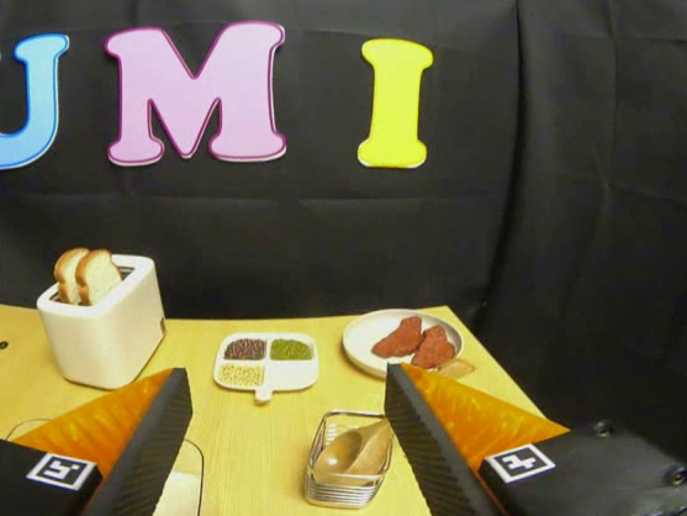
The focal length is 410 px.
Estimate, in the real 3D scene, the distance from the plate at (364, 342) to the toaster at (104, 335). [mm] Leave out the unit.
405
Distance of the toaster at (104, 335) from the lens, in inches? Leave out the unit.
17.8
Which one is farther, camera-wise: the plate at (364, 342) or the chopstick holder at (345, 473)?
plate
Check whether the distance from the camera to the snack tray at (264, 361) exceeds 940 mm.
no
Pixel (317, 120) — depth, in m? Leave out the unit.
0.738
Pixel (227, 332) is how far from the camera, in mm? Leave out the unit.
678
